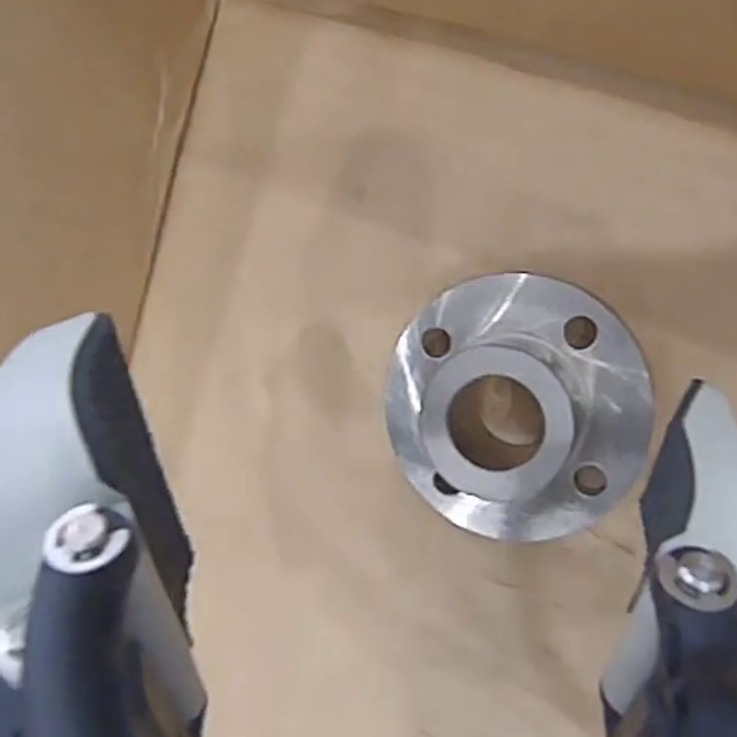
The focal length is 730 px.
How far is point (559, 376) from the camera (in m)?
0.132
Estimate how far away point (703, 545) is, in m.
0.092
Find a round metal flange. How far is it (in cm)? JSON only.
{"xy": [515, 390], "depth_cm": 14.4}
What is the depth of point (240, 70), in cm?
16.6
